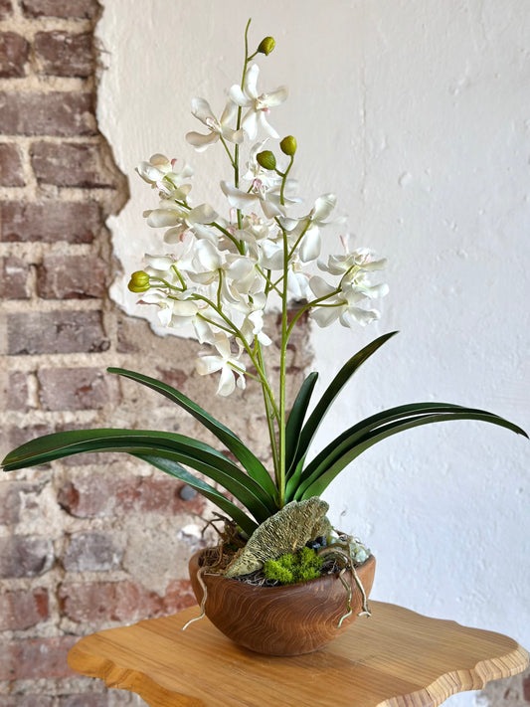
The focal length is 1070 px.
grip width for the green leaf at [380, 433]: 2.7 cm
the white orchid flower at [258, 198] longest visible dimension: 7.7 cm
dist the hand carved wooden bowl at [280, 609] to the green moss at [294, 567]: 5.3 cm
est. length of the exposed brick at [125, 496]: 20.2 cm
